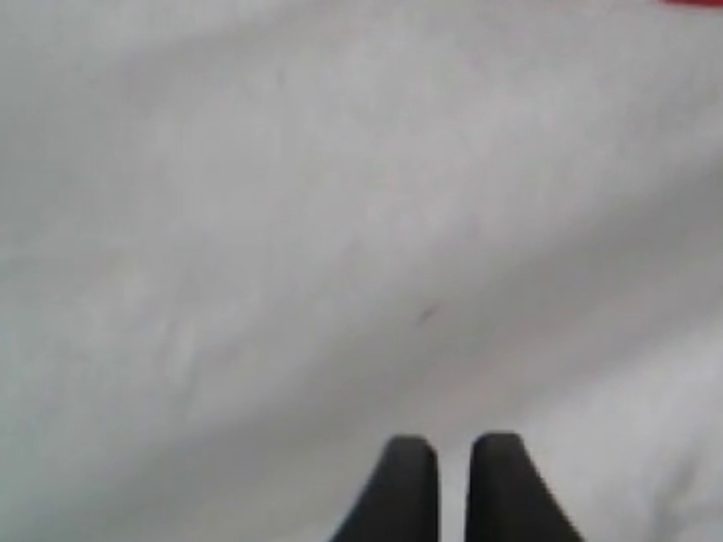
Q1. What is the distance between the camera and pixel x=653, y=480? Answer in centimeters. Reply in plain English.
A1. The camera sees pixel x=653, y=480 at a depth of 16.0 centimeters.

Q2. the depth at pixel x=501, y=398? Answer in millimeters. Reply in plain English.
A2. Pixel x=501, y=398 sits 174 millimeters from the camera.

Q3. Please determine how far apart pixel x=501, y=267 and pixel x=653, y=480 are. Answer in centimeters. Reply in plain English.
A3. The straight-line distance between pixel x=501, y=267 and pixel x=653, y=480 is 4.5 centimeters.

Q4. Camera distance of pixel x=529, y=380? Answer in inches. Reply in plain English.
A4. The camera sees pixel x=529, y=380 at a depth of 6.8 inches.

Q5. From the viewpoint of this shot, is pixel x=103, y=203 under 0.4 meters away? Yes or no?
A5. Yes.

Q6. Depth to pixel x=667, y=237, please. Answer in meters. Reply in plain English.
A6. The z-distance from the camera to pixel x=667, y=237 is 0.158 meters.

